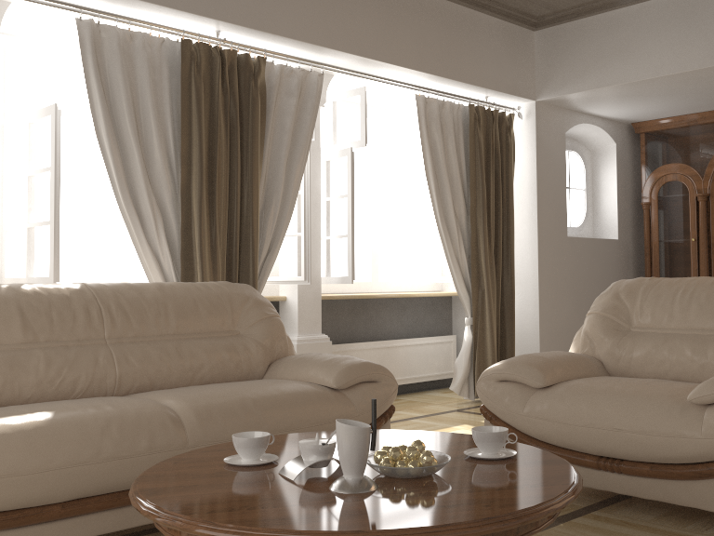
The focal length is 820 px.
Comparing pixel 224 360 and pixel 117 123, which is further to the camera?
pixel 117 123

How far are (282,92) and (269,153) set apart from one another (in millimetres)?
383

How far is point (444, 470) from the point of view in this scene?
2164 millimetres

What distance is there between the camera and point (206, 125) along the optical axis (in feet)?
14.8

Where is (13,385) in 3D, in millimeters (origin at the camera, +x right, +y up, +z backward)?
(-1223, -418, -3031)

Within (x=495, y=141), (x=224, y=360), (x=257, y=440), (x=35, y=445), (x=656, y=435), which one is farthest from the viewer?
(x=495, y=141)

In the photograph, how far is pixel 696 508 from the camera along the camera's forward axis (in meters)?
3.15

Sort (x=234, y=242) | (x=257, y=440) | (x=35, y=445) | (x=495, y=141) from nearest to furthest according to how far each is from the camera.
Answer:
(x=257, y=440)
(x=35, y=445)
(x=234, y=242)
(x=495, y=141)

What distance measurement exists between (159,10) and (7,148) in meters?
1.18

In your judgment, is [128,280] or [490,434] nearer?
[490,434]

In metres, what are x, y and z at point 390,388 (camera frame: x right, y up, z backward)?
(0.14, -0.52, -3.56)

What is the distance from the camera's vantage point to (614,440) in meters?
3.05

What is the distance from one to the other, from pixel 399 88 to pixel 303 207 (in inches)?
52.9

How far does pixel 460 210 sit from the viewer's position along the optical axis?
6.02 m

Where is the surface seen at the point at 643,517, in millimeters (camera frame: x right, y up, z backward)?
(1069, -931, -3045)

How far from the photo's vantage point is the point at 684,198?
22.8ft

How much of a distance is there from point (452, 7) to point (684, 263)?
3.06m

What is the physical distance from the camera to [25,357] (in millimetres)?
3099

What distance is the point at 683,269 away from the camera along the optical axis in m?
6.96

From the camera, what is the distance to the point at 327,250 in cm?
580

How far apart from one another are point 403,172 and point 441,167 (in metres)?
0.97

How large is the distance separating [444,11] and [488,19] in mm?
489

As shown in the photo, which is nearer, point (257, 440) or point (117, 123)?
point (257, 440)
